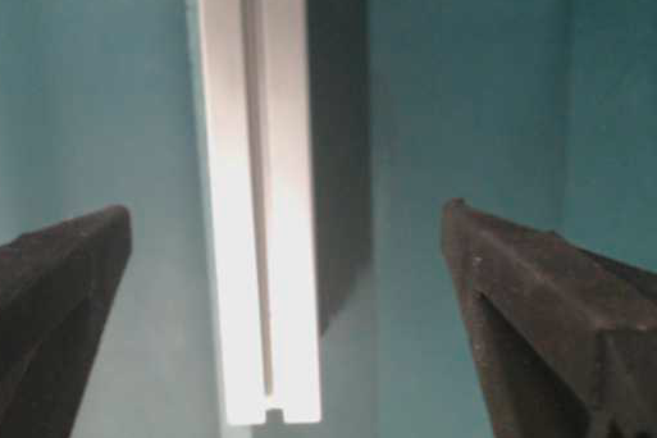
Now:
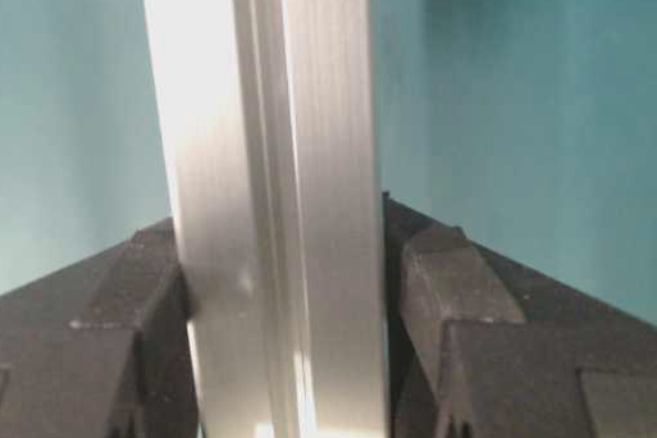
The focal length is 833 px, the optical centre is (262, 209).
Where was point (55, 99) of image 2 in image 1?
out of view
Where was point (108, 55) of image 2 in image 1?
[62, 118]
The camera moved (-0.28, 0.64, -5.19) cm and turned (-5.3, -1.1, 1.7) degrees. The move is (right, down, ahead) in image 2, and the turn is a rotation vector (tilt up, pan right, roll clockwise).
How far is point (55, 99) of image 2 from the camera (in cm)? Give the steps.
Match in image 1: out of view, so can't triangulate
Depth by eye ≈ 34.5 cm
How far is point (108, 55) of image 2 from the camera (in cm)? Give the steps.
Match in image 1: (62, 118)
Lens distortion: small
With the camera's turn undone = (62, 118) rotated by (5.3, 1.1, -1.7) degrees = (72, 45)
Parallax in x = 72 − 108 = -36 px
Pixels from centre = 72 − 262 = -190 px
Depth = (focal length × move right − pixels from centre × move ahead) ÷ parallax = (833 × (-0.28) − (-190) × (-5.19)) ÷ (-36) = (-233.24 − 986.1) ÷ (-36) = -1219.34 ÷ (-36) = 33.9 cm
